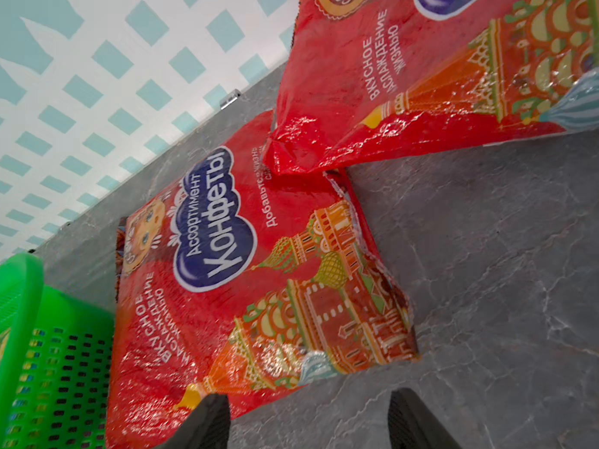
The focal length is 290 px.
Input: In the frame, is the glossy red candy bag located at column 264, row 304 right or left of the jaws?
Output: left
Input: Can you tell me whether moving the gripper 0.2 metres forward would bring its fingertips beyond the glossy red candy bag located at column 264, row 304?
Output: yes
